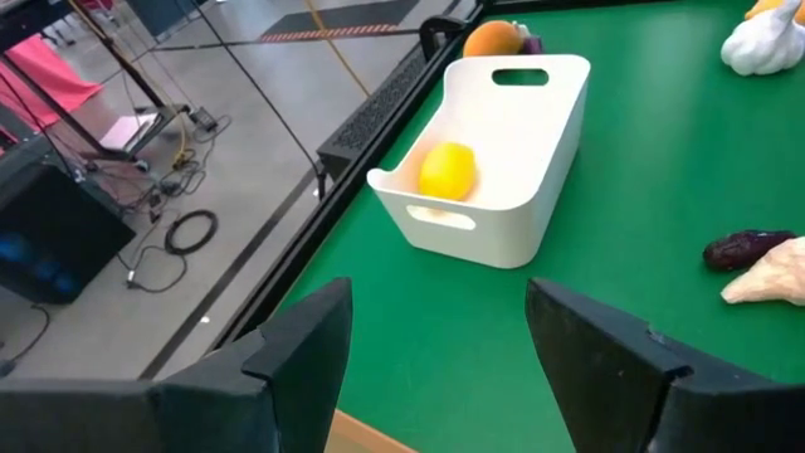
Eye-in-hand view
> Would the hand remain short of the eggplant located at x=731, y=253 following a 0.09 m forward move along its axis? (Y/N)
Y.
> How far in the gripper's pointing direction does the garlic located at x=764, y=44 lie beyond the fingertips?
Approx. 30.8 cm.
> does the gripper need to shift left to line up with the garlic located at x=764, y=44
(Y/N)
N.
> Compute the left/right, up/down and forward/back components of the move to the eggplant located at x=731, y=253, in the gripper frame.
It's 20.8 cm to the right, 5.2 cm down and 15.4 cm forward.
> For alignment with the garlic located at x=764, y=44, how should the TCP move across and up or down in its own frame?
The in-plane displacement from the gripper axis to the garlic located at x=764, y=44 amounts to 31.5 cm to the right and 8.9 cm up.
